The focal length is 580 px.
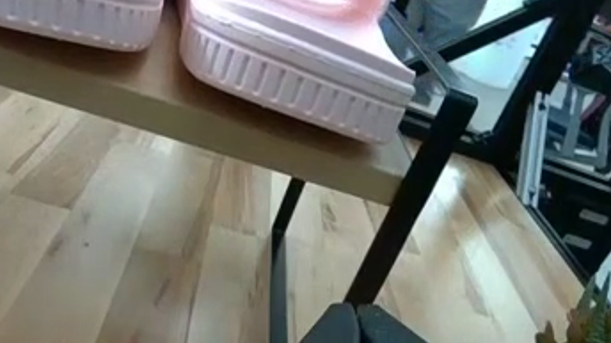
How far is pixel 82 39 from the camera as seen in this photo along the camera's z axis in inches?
6.81

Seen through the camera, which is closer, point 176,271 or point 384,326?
point 384,326

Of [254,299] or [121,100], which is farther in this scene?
[254,299]

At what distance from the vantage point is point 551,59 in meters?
0.762

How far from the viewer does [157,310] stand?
31.1 centimetres

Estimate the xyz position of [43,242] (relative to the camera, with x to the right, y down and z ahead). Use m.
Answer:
(-0.150, 0.041, 0.328)

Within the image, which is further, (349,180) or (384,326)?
(349,180)

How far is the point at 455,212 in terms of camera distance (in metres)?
0.601

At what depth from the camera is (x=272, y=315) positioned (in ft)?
1.119

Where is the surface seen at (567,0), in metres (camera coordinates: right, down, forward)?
(0.321, -0.207, 0.724)

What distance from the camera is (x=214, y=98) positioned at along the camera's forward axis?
0.190m

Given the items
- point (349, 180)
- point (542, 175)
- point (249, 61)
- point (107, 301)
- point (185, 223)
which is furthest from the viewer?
point (542, 175)

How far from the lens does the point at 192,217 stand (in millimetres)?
408

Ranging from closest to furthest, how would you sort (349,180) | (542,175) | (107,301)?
(349,180) → (107,301) → (542,175)

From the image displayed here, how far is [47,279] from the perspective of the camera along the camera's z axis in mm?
303

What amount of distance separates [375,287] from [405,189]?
0.046 meters

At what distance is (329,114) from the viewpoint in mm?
177

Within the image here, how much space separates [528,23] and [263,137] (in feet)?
2.161

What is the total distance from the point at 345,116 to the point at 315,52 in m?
0.023

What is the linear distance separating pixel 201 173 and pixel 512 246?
32.2 centimetres

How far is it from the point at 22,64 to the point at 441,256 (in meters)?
0.397

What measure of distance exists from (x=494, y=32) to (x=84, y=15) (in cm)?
67.4

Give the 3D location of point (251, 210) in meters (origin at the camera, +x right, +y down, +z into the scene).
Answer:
(-0.042, 0.031, 0.446)
